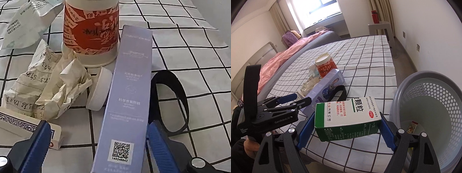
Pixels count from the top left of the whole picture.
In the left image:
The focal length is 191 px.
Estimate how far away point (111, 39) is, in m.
0.197
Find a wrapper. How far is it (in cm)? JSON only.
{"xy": [28, 25], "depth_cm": 20.0}
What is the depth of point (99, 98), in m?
0.167
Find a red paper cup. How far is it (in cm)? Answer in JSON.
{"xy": [91, 22], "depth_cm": 17.3}
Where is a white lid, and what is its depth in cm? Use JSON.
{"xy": [98, 88], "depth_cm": 16.4}
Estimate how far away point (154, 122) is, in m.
0.110
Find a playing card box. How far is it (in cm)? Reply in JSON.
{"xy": [11, 120], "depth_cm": 15.5}
